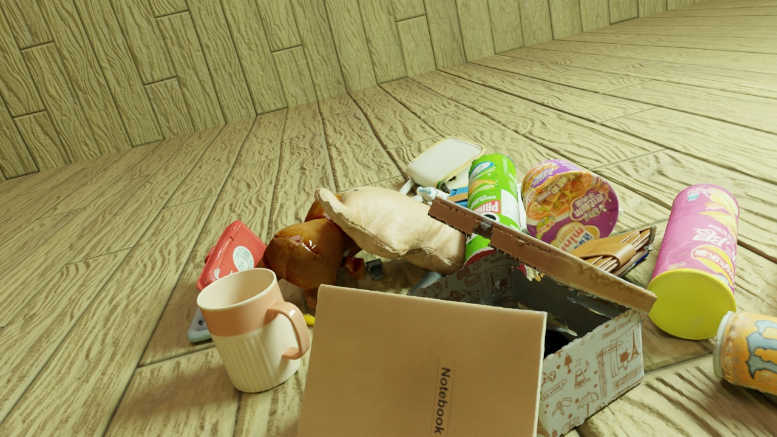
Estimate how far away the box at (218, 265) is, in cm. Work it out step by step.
Opposite edges: (253, 232), (187, 336)
Actual size across the view ≈ 17.3 cm
Size in pixels = √((253 - 187)² + (336 - 232)²) = 123 px
Focal length ≈ 560 px
Distance from the camera = focal length · actual size / size in pixels = 560 · 17.3 / 123 = 78.8 cm
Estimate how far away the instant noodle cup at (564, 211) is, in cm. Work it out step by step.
Opposite edges: (523, 205), (619, 205)
Actual size across the view ≈ 12.1 cm
Size in pixels = 619 - 523 = 96 px
Distance from the camera = focal length · actual size / size in pixels = 560 · 12.1 / 96 = 70.6 cm
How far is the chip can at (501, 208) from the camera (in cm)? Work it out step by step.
Opposite edges: (494, 153), (490, 253)
Actual size across the view ≈ 12.8 cm
Size in pixels = √((494 - 490)² + (253 - 153)²) = 100 px
Distance from the camera = focal length · actual size / size in pixels = 560 · 12.8 / 100 = 71.7 cm
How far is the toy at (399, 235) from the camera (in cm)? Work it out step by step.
Opposite edges: (314, 199), (465, 240)
Actual size across the view ≈ 19.5 cm
Size in pixels = √((465 - 314)² + (240 - 199)²) = 156 px
Distance from the camera = focal length · actual size / size in pixels = 560 · 19.5 / 156 = 70.0 cm
